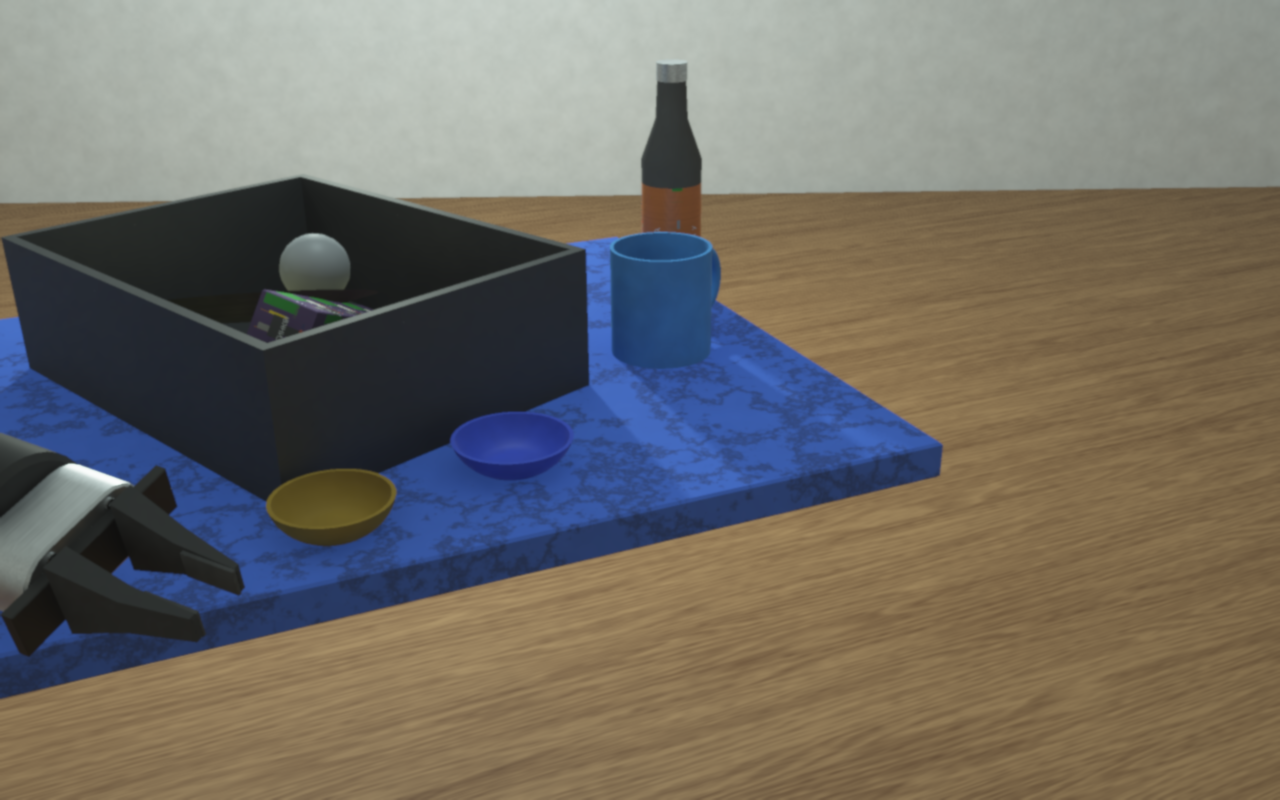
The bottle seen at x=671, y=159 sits 120.8 cm from the camera.
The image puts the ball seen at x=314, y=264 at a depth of 100.8 cm.
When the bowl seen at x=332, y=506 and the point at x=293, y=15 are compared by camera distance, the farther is the point at x=293, y=15.
